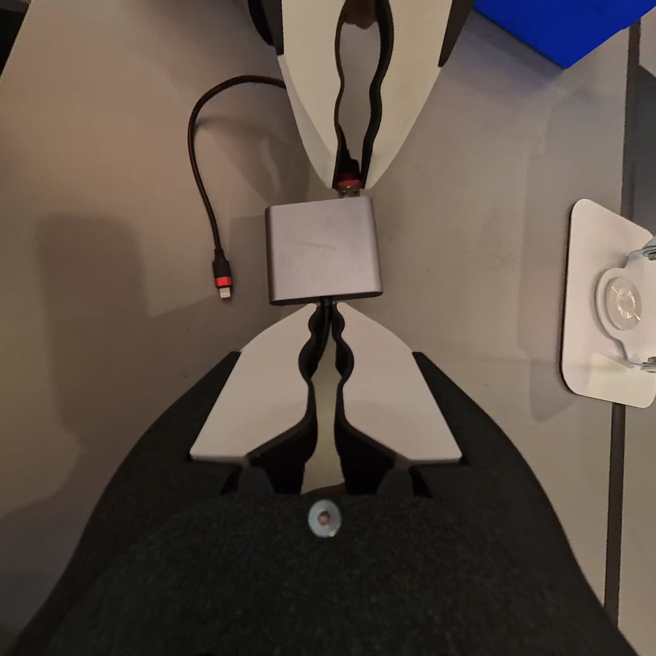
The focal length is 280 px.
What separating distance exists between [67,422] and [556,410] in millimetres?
409

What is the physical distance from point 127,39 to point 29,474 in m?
0.276

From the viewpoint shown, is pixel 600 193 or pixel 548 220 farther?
pixel 600 193

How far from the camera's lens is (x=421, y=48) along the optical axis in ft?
0.374

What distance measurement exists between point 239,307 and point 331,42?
0.145 meters

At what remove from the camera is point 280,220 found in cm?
14.2

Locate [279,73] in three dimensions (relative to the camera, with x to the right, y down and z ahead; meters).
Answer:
(-0.038, -0.199, 0.216)

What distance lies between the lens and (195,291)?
0.185 metres

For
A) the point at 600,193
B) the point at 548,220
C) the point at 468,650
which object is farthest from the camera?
the point at 600,193

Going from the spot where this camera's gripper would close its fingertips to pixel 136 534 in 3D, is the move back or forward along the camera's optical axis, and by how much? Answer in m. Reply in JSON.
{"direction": "back", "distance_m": 0.093}

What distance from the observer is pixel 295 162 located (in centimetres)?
21.5

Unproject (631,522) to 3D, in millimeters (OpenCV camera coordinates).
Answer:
(342, 220, 311)

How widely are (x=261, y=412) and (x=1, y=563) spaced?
19.8 centimetres

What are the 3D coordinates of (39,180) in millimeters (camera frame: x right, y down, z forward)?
(-170, -87, 162)

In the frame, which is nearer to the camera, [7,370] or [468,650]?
[468,650]

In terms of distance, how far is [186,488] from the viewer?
0.057m

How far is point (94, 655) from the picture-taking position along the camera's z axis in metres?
0.036

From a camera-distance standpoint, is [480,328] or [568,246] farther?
[568,246]

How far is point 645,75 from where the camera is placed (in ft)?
1.290

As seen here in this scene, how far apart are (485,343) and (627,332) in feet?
0.682

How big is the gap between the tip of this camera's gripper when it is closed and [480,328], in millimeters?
190

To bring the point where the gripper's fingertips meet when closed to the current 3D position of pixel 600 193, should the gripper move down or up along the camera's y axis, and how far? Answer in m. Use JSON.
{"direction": "up", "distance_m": 0.155}

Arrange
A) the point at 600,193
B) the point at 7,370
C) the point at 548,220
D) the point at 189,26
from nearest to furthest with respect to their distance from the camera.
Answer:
the point at 7,370 < the point at 189,26 < the point at 548,220 < the point at 600,193

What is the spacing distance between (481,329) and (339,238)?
7.58 inches

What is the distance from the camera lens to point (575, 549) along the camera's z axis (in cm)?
28.0

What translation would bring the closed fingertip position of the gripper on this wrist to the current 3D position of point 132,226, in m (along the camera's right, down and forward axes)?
(-0.125, -0.056, 0.033)

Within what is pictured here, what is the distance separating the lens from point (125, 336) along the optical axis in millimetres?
171
